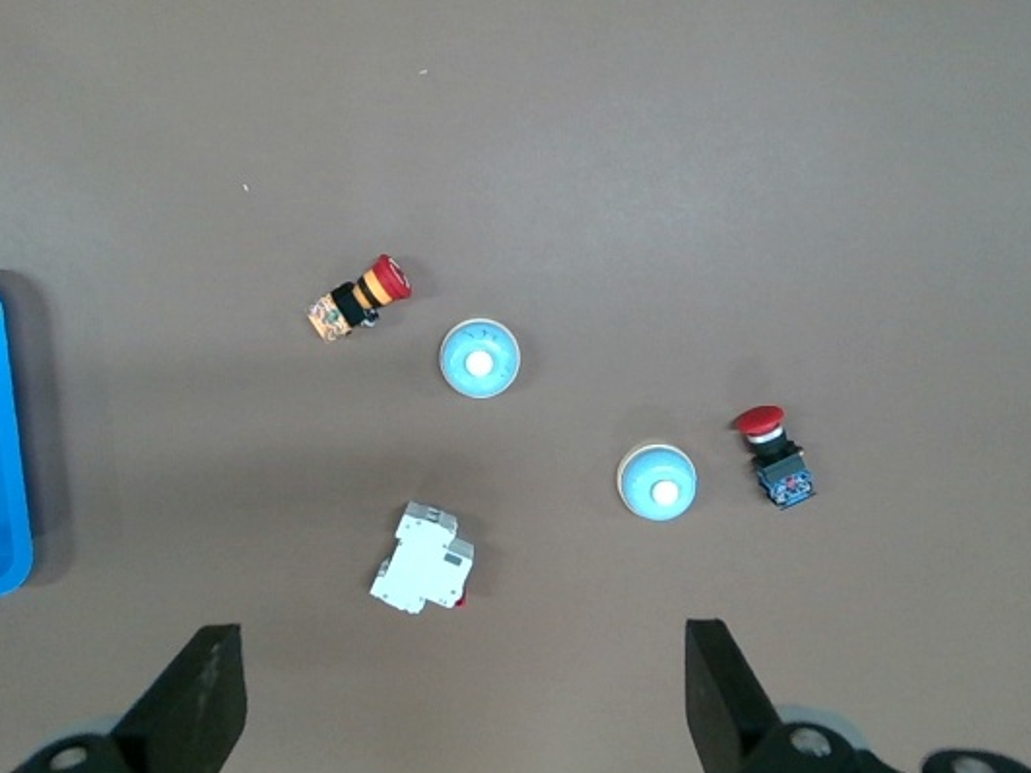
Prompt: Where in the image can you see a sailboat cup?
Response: No sailboat cup visible

Prompt: Let me know the depth of the push button at [775, 457]. Answer in inches. Round it. Don't use digits.
Response: Twenty-four inches

Prompt: depth from camera for the breaker
Answer in inches. Round it. Don't use digits.
Response: Twenty-three inches

